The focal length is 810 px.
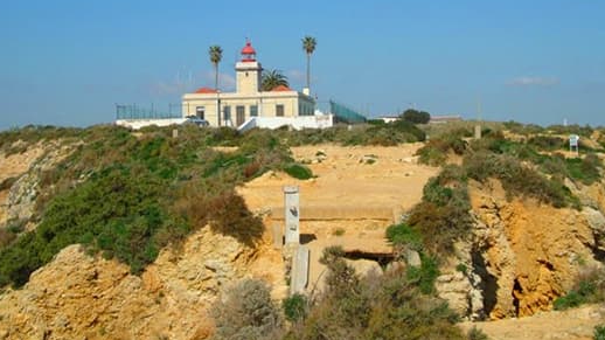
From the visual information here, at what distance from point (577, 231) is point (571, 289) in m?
2.12

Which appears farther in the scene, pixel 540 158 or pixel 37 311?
pixel 540 158

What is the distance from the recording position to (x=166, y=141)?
104ft

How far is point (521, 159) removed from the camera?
25773mm

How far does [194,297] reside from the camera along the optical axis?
1624 centimetres

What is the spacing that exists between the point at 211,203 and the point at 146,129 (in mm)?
23966

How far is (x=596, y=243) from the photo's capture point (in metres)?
18.1

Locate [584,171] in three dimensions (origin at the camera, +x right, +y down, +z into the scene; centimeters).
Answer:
(946, 4, 2766)

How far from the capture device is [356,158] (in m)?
26.6

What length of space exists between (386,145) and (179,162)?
27.0ft

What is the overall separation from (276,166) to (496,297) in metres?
7.35

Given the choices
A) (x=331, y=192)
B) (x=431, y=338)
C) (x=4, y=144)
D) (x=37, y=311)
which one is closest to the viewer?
(x=431, y=338)

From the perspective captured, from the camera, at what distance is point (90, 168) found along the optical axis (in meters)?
30.3

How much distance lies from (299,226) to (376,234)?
1589 mm

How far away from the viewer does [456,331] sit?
10618mm

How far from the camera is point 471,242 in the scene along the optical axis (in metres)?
15.8

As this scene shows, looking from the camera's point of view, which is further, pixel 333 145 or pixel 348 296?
pixel 333 145

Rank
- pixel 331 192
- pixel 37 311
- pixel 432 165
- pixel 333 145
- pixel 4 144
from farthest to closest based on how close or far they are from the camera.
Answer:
pixel 4 144 > pixel 333 145 > pixel 432 165 > pixel 331 192 > pixel 37 311

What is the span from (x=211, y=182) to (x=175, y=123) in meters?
24.5

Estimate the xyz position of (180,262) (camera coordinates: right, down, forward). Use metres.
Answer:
(-2.53, 1.91, 16.73)

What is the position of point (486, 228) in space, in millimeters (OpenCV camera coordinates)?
(3819, 1215, 17029)

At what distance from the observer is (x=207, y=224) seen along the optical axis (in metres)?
17.1

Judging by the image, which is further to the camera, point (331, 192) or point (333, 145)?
point (333, 145)
